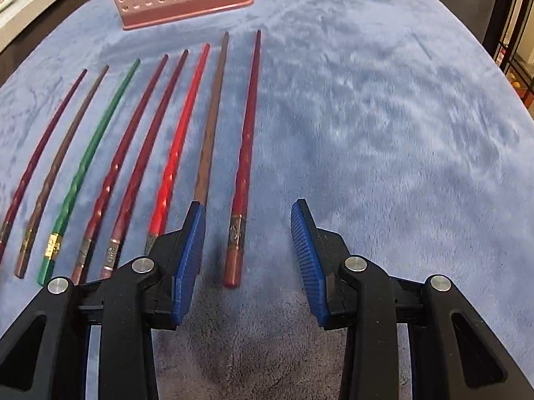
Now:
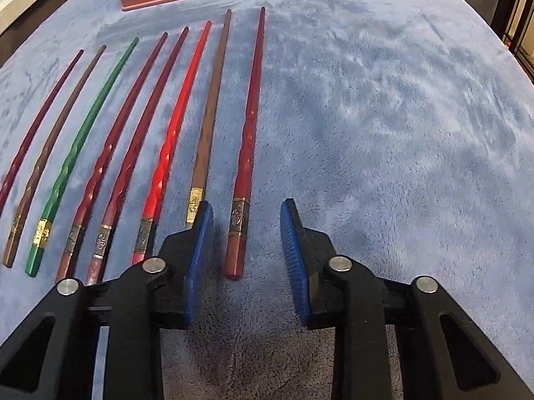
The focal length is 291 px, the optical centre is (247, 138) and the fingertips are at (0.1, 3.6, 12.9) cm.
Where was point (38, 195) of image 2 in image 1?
[48, 211]
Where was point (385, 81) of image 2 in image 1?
[373, 103]
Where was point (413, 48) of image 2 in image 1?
[402, 69]
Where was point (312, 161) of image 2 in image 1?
[303, 180]
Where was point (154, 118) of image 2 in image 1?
[157, 140]
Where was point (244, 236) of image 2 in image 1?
[241, 249]
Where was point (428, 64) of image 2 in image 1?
[415, 85]
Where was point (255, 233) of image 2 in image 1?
[250, 246]
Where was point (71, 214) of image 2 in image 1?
[81, 229]
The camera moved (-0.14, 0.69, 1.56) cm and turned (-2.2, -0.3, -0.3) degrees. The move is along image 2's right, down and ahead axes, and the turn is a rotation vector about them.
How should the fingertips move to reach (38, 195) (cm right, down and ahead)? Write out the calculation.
Match in image 1: (48, 211)
Lens distortion: too large to triangulate
Estimated depth: about 16.7 cm
Right of the camera: about -15.2 cm
Down from the camera: about 4.1 cm
Offset = (right, down, depth) - fingertips = (-15.2, 4.1, 16.7) - (0.1, 3.6, 12.9) = (-15.3, 0.5, 3.8) cm
Would the fingertips close on that exact spot? no
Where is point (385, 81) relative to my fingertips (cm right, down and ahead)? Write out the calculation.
Match in image 1: (373, 103)
Lens distortion: too large to triangulate
Estimated depth: about 18.5 cm
Right of the camera: about 9.6 cm
Down from the camera: about -4.0 cm
Offset = (right, down, depth) - fingertips = (9.6, -4.0, 18.5) - (0.1, 3.6, 12.9) = (9.5, -7.6, 5.6) cm
Would the fingertips close on that exact spot? no
